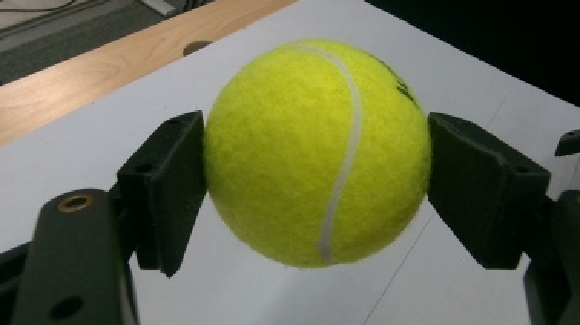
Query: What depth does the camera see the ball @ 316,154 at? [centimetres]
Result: 6.6 centimetres.
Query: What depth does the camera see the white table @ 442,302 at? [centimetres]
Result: 23.8 centimetres.
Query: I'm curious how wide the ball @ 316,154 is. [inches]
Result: 2.2 inches.
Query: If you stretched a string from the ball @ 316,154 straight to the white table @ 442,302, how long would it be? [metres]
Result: 0.225 metres.
